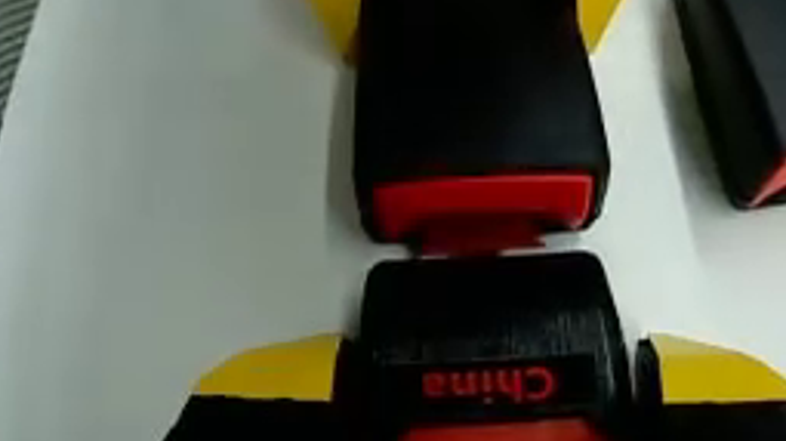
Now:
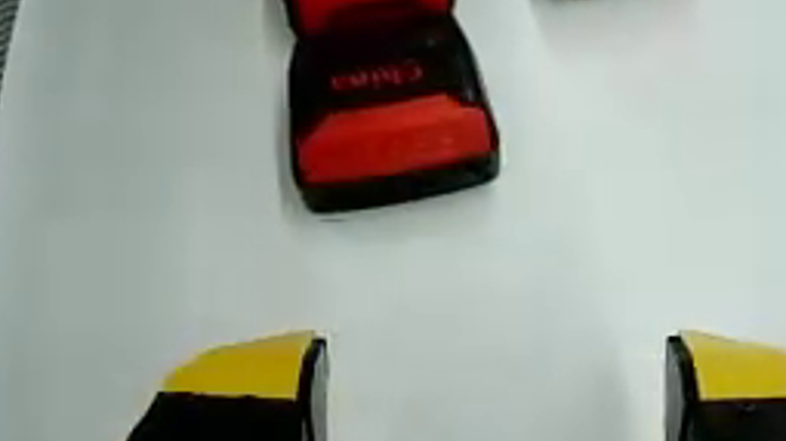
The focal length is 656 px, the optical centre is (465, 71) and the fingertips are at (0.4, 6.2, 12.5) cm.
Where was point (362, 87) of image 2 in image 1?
[467, 397]
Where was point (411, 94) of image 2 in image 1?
[536, 415]
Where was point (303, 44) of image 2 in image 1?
[384, 265]
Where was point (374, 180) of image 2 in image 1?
out of view
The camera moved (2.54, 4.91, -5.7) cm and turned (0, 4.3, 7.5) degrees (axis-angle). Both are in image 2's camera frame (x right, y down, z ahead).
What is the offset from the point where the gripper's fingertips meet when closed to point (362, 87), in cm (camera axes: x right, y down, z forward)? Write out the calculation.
Same point in image 1: (467, 397)
Lens distortion: large, but it mostly cancels out here
With the camera's turn undone = (467, 397) rotated by (0, -4.3, -7.5) degrees = (460, 397)
Parallax in y = 397 - 87 = 310 px
Pixels from centre = 397 - 71 = 326 px
Depth = (focal length * move down - pixels from centre * move ahead) / parallax = (656 * 4.91 - 326 * (-5.7)) / 310 = (3220.96 - (-1858.2)) / 310 = 5079.16 / 310 = 16.4 cm
Right of the camera = (x - centre x) * depth / focal length = (362 - 465) * 16.4 / 656 = -2.6 cm
Down from the camera = (y - centre y) * depth / focal length = (87 - 71) * 16.4 / 656 = 0.4 cm
Offset = (right, down, depth) - fingertips = (-2.6, 0.4, 16.4) - (0.4, 6.2, 12.5) = (-3.0, -5.8, 3.9) cm
Between the fingers? no
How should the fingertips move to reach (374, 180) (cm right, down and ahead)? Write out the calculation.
Same point in image 1: out of view, so can't triangulate
Estimated depth ≈ 15.5 cm
Right of the camera = (x - centre x) * depth / focal length = (374 - 465) * 15.5 / 656 = -2.2 cm
Down from the camera = (y - centre y) * depth / focal length = (180 - 71) * 15.5 / 656 = 2.6 cm
Offset = (right, down, depth) - fingertips = (-2.2, 2.6, 15.5) - (0.4, 6.2, 12.5) = (-2.6, -3.6, 3.0) cm
Between the fingers? no
